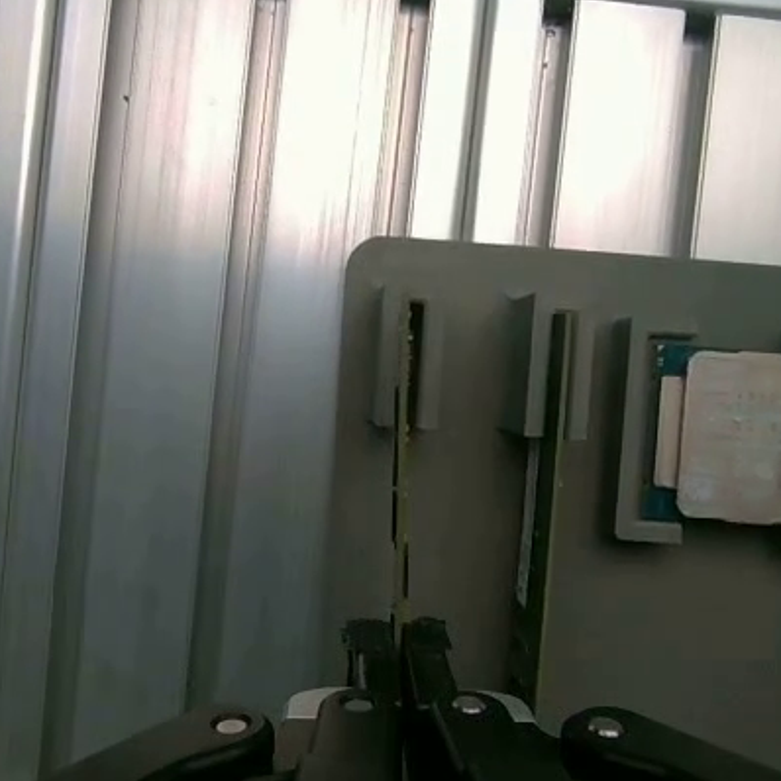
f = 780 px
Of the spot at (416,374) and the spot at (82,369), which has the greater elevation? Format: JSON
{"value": "spot at (416,374)"}
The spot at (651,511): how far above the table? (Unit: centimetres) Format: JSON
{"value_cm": 1.7}
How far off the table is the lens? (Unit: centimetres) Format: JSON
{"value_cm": 21.5}
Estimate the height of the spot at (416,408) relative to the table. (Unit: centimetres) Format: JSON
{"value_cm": 2.4}
